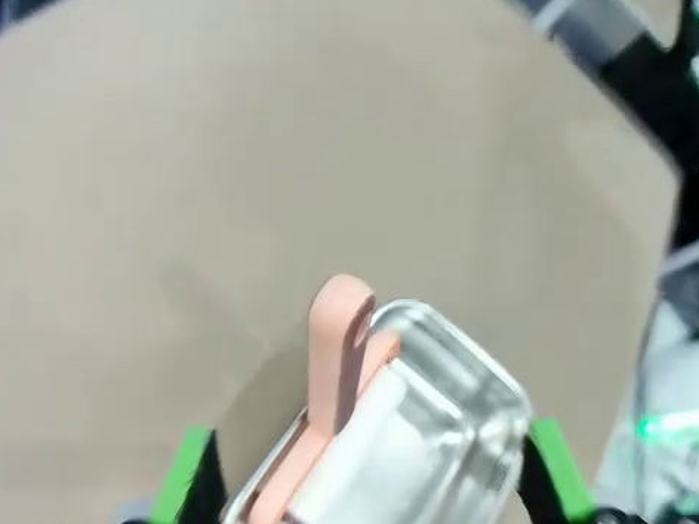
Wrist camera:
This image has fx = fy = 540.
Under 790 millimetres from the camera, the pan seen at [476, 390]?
Yes.
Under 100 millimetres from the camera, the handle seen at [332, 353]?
No.
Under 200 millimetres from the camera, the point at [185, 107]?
No.
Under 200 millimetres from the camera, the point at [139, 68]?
No.
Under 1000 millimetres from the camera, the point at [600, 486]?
Yes.
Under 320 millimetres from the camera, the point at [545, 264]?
No.
